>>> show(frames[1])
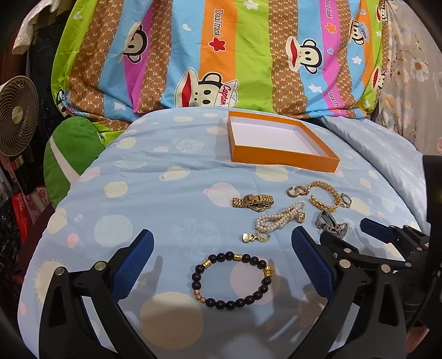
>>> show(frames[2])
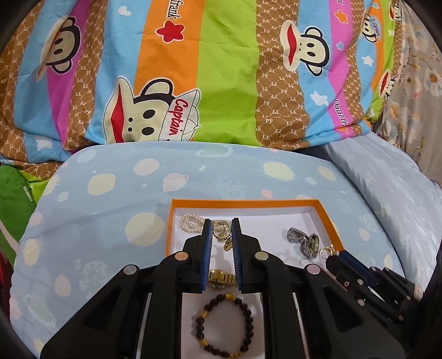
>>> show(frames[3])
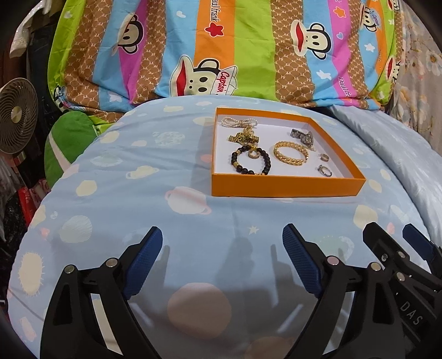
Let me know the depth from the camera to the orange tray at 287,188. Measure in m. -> 0.174 m
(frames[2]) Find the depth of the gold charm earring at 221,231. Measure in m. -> 0.192 m
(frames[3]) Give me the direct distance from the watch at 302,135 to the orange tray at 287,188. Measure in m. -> 0.175 m
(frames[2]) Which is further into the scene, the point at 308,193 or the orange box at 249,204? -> The point at 308,193
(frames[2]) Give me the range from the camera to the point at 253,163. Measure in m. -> 0.311 m
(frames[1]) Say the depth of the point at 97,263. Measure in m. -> 0.062 m
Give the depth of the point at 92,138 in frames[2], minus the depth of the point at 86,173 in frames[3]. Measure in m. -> 0.090 m
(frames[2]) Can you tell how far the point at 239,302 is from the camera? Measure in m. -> 0.133 m
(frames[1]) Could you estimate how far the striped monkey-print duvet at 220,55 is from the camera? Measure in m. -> 0.491 m
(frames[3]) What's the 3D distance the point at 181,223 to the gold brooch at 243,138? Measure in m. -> 0.170 m
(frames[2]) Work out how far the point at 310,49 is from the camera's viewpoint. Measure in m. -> 0.354 m
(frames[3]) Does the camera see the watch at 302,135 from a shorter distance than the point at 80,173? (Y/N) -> N
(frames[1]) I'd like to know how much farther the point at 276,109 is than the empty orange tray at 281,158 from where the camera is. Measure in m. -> 0.282 m
